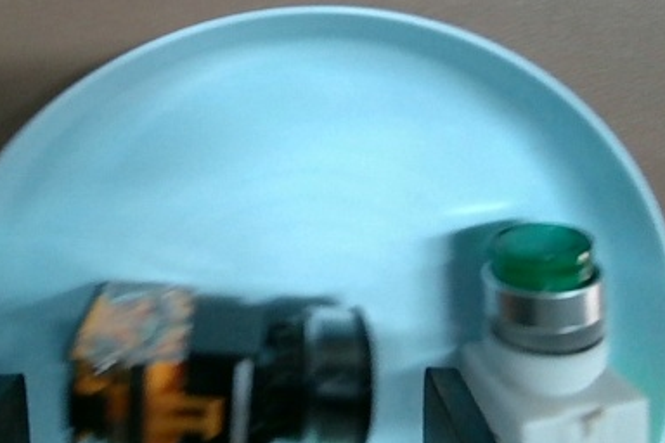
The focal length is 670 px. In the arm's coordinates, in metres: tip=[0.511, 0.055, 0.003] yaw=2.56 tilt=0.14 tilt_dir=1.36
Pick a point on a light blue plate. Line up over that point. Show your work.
Light blue plate: at (333, 151)
Going straight down, the gripper lands at: (230, 384)
Gap right in the picture ≈ 0.026 m
Gap up in the picture ≈ 0.054 m
Picture right, in the arm's axes = (cos(yaw), sin(yaw)) = (cos(2.56), sin(2.56)) = (-0.836, 0.549)
Picture up, in the arm's axes = (-sin(yaw), cos(yaw)) = (-0.549, -0.836)
Move = gap right × picture right + gap up × picture up = 0.026 × (-0.836, 0.549) + 0.054 × (-0.549, -0.836) = (-0.051, -0.031) m
Goal = tip + move = (0.511, 0.055) + (-0.051, -0.031) = (0.460, 0.024) m
Distance to move = √((-0.051)² + (-0.031)²) = 0.060 m
Lined up already (within 0.02 m)? 0.060 ≥ 0.02, so no
